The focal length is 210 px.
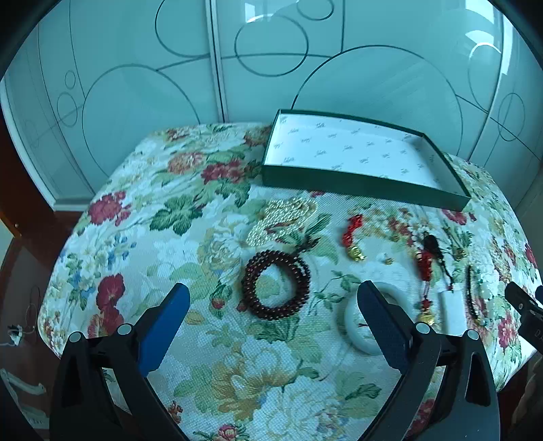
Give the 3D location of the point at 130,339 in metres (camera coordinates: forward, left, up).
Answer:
(0.058, 0.056, -0.044)

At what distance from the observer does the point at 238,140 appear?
360 millimetres

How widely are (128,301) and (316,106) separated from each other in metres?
0.491

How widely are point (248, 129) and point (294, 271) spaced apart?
1.057ft

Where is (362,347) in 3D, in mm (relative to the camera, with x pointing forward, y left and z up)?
(142, -75, -102)

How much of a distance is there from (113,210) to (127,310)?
178 mm

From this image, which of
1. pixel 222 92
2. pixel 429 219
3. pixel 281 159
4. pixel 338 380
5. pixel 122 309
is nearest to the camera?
pixel 338 380

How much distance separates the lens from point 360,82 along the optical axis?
1.119 ft

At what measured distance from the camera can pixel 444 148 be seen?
405 millimetres

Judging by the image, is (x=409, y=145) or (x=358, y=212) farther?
(x=409, y=145)

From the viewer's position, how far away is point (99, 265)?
0.647 feet

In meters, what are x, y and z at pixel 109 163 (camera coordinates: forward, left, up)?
(0.559, 0.603, 0.233)

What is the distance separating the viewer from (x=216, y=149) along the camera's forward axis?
0.342 m

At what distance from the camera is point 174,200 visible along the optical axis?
0.859ft

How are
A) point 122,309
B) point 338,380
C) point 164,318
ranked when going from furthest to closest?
point 122,309 → point 338,380 → point 164,318

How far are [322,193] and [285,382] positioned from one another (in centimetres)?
21.9

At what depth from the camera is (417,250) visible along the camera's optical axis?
20.5 centimetres

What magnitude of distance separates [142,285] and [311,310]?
0.174m

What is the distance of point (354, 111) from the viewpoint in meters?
0.398

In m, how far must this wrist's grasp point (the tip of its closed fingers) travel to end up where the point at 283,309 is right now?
0.048

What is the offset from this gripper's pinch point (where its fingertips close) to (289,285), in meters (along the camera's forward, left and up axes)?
(0.057, -0.015, -0.019)

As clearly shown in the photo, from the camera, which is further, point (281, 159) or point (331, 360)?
point (281, 159)

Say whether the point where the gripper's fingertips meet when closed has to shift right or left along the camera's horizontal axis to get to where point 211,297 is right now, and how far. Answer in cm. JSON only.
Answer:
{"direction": "left", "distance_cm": 5.7}

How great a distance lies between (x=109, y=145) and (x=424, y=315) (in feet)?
2.850

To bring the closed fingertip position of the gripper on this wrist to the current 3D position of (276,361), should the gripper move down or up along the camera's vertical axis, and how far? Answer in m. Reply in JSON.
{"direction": "down", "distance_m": 0.075}

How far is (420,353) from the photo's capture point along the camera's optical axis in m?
0.050
